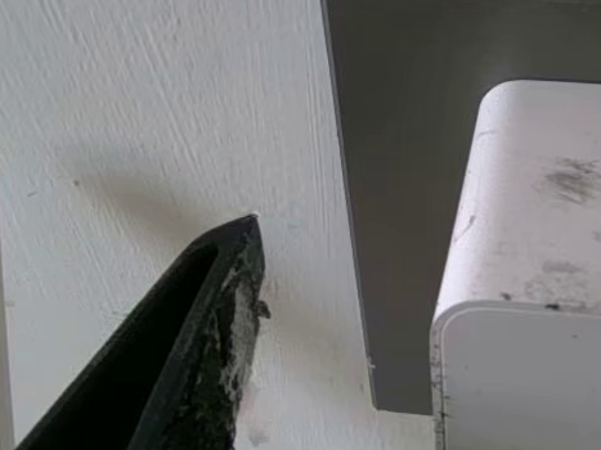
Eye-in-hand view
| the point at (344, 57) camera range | 129 mm |
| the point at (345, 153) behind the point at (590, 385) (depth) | 53 mm |
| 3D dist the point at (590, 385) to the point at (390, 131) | 61 mm |
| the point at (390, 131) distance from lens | 135 mm |
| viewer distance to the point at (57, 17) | 158 mm |
